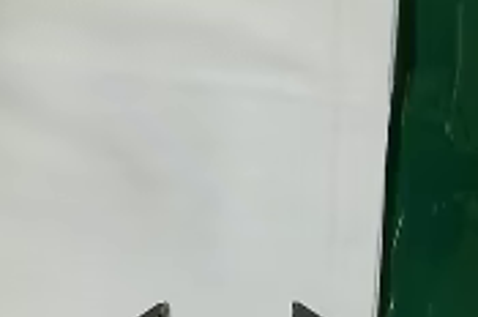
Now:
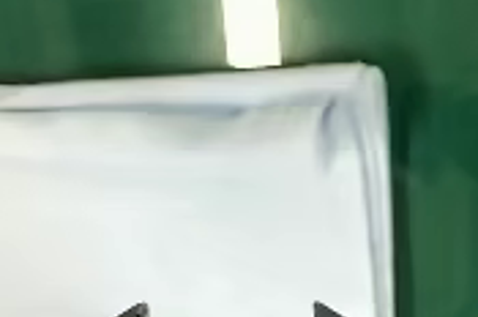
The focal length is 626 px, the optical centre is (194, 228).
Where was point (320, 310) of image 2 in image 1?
on the gripper
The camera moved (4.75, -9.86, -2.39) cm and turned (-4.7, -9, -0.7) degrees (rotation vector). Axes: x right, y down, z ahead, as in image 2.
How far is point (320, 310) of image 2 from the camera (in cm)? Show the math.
Match in image 1: it moves with the camera, so can't triangulate
Estimated depth ≈ 16.0 cm
